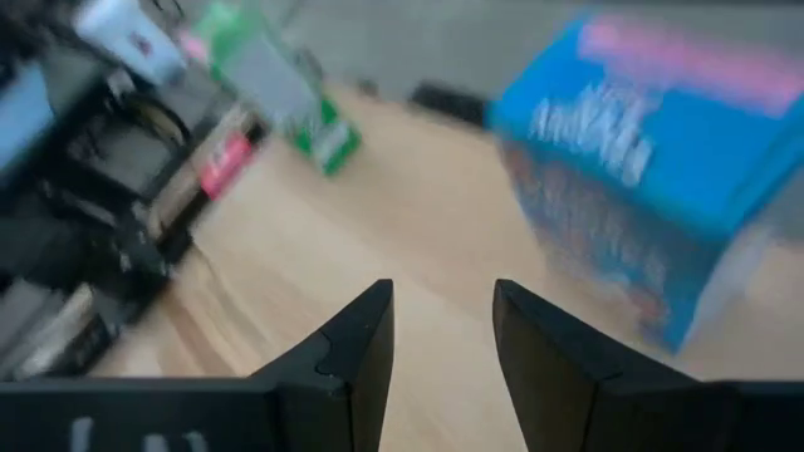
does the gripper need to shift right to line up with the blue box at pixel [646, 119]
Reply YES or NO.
YES
